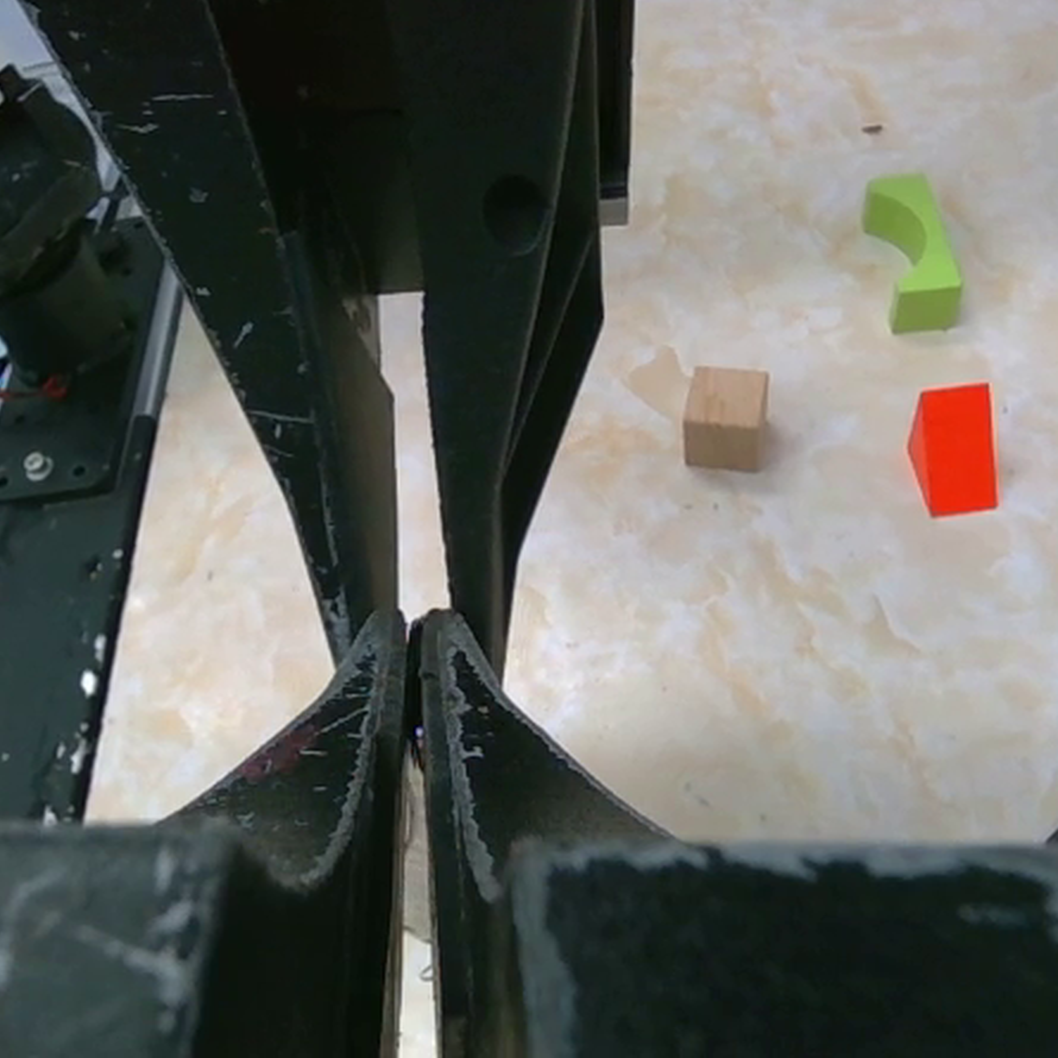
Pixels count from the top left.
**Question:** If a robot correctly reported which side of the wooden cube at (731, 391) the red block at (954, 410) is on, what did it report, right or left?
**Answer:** right

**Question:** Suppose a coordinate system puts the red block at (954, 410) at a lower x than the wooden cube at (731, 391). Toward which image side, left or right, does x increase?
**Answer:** left

